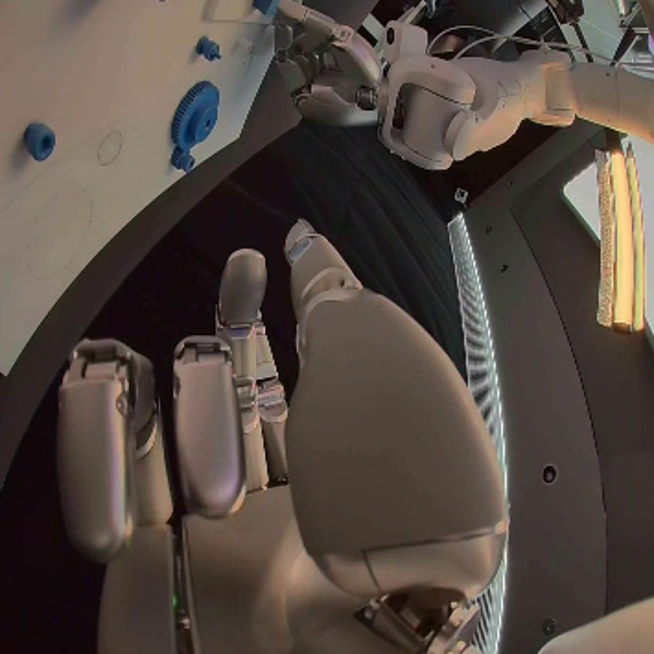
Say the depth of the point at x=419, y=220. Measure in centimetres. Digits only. 202.9
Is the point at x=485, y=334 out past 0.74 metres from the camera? yes
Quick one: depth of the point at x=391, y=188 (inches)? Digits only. 72.5
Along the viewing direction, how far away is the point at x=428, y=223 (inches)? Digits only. 86.2
